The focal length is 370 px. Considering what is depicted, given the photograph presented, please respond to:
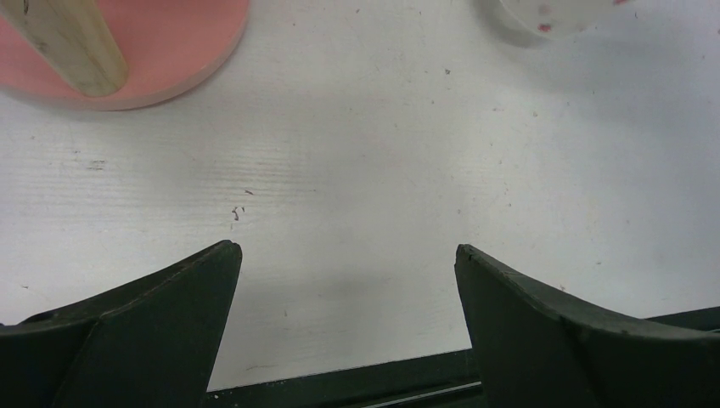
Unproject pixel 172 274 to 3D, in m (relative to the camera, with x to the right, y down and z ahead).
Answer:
(-0.053, 0.019, 0.104)

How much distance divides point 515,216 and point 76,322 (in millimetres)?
306

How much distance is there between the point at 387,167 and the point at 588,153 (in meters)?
0.211

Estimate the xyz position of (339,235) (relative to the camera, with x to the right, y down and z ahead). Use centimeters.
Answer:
(-1.3, 1.9, 25.7)

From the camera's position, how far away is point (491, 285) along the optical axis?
4.27 inches

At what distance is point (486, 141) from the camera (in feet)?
1.008

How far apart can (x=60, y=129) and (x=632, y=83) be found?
1.620 ft

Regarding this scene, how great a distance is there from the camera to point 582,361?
0.212ft

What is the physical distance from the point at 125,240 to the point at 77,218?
0.027 m

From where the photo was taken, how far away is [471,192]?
298mm

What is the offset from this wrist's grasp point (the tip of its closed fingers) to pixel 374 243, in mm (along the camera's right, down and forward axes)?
(17, 8, 116)

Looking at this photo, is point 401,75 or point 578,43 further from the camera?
point 578,43

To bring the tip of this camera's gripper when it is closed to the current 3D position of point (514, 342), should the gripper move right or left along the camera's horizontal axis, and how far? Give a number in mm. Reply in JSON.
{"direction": "right", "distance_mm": 45}

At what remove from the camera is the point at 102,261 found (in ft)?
0.684

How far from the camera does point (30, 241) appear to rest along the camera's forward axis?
198mm

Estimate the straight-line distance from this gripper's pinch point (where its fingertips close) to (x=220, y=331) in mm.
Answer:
55

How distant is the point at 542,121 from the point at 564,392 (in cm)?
31.1

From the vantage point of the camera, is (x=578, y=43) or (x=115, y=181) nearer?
(x=115, y=181)

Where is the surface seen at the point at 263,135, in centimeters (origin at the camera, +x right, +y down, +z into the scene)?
(-6.3, -4.9, 24.6)

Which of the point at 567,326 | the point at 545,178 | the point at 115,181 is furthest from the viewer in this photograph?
the point at 545,178

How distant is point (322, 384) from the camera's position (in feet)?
0.802

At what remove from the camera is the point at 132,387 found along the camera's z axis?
3.18 inches

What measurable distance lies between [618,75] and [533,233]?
20.2 centimetres

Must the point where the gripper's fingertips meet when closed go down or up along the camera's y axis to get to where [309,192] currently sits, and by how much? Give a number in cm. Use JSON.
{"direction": "up", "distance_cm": 2.8}

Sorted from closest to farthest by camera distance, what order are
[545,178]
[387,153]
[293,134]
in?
[293,134] < [387,153] < [545,178]

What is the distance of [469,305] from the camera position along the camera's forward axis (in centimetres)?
13.0

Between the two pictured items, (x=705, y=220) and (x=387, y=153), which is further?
(x=705, y=220)
